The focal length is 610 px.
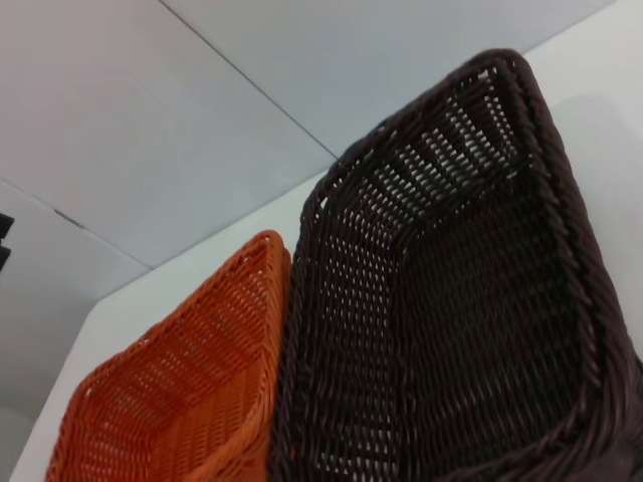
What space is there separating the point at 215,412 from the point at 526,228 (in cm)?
32.0

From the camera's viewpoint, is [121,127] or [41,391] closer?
[121,127]

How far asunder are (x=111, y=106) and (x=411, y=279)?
420mm

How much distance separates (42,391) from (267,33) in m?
1.175

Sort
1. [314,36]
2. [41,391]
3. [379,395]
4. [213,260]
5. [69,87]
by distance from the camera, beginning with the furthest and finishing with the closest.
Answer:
[41,391]
[213,260]
[69,87]
[314,36]
[379,395]

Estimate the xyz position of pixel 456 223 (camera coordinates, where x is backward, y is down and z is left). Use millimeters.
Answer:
(-470, -15, -99)

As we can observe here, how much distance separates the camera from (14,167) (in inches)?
31.40

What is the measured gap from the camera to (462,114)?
1.425 feet

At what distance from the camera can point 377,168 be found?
470mm

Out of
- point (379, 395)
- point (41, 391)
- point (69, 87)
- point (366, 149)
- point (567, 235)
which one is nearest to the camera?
point (567, 235)

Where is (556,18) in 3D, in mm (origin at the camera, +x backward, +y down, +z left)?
(-531, -194, -197)

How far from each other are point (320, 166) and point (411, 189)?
0.250 m

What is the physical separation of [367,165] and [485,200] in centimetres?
9.4

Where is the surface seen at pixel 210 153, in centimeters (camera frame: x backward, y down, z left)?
(-72.4, -10.6, 14.0)

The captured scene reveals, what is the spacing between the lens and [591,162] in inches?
16.95

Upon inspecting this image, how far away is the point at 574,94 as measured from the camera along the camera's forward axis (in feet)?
1.586

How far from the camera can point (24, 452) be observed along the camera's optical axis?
88.5 centimetres

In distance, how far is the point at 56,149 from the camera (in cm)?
75.9

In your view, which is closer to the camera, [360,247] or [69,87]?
[360,247]

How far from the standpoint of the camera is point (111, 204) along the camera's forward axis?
830 millimetres

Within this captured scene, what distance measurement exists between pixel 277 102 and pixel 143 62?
0.471 ft

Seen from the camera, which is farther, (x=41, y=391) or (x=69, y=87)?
(x=41, y=391)

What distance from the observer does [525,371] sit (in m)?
0.353
